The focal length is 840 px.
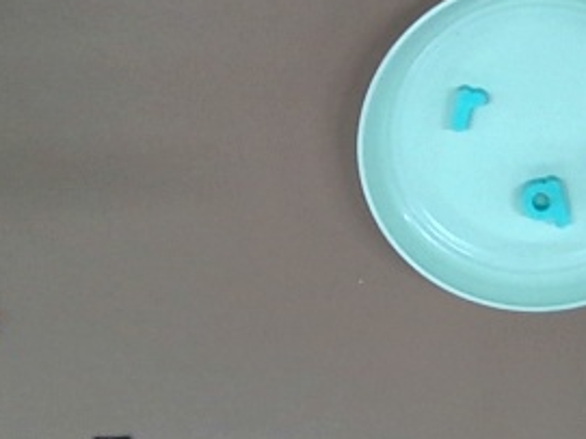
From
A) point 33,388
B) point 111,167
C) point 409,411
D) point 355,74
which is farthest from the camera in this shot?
point 33,388

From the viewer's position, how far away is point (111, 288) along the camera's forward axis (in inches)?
22.45

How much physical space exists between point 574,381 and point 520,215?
12.7 cm

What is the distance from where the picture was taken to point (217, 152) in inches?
20.07

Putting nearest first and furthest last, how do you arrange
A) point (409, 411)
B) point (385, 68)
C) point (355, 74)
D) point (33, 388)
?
point (385, 68), point (355, 74), point (409, 411), point (33, 388)

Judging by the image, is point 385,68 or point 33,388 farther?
point 33,388

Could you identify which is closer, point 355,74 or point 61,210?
point 355,74

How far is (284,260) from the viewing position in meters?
0.533

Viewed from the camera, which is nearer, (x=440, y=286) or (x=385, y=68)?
(x=385, y=68)

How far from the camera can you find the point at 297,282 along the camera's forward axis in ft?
1.765

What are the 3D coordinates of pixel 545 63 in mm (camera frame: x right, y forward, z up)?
(137, 436, 85)

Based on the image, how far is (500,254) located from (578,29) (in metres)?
0.141

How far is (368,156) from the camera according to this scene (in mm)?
464

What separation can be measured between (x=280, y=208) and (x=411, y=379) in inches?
5.69

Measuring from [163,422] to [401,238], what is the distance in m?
0.236

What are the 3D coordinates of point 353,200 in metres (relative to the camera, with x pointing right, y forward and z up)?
(0.037, 0.504, 0.012)

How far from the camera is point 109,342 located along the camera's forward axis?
0.591 metres

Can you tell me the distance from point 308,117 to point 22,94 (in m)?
0.169

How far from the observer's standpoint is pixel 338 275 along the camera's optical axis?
0.530m

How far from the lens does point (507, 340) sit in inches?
20.64

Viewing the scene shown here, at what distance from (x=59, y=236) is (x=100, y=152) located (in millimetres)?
68

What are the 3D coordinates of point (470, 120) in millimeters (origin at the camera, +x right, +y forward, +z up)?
(99, 460, 56)

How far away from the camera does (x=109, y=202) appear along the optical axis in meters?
0.541
